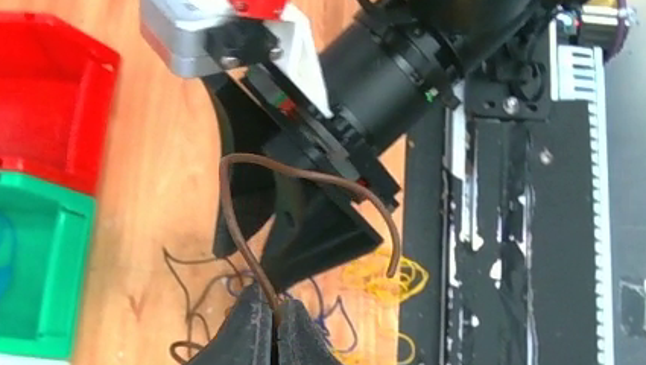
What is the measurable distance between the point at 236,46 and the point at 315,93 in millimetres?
47

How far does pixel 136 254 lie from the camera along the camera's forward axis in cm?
50.6

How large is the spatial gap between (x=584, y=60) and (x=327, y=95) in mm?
373

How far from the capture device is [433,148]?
560mm

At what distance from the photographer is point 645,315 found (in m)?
0.53

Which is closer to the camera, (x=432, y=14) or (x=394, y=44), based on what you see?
(x=432, y=14)

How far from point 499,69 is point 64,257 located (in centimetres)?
38.0

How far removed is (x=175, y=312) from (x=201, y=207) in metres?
0.09

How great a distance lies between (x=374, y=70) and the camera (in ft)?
0.97

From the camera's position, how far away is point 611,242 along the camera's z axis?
542 millimetres

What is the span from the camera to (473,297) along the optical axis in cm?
52.1

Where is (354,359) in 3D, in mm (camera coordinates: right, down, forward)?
(24, 136, 498)

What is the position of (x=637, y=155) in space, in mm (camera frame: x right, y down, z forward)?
(261, -21, 567)

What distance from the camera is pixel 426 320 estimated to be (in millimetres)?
516

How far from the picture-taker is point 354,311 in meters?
0.51

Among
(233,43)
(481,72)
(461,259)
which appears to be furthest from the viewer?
(481,72)

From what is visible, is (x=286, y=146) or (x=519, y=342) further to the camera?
(x=519, y=342)

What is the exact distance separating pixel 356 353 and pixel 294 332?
0.40m

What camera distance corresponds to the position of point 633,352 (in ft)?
1.70

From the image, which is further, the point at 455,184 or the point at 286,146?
the point at 455,184

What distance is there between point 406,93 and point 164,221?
0.918 ft

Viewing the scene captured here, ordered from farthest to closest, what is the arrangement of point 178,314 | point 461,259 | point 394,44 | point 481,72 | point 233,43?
point 481,72 → point 461,259 → point 178,314 → point 394,44 → point 233,43

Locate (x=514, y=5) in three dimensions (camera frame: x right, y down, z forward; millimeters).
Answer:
(71, -66, 254)
